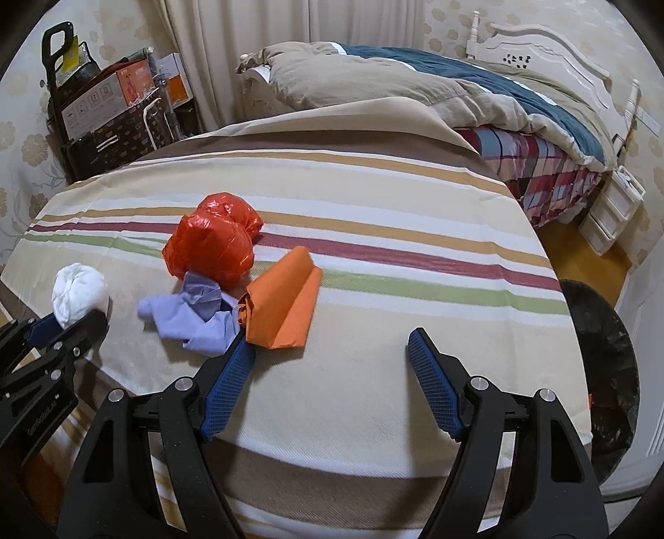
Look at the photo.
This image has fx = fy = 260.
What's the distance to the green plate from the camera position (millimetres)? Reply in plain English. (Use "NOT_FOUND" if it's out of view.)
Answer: NOT_FOUND
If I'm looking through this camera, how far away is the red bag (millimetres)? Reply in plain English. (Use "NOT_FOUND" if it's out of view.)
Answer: Its depth is about 121 mm.
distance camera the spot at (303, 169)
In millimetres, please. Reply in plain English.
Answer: The camera is 211 mm from the spot at (303, 169).
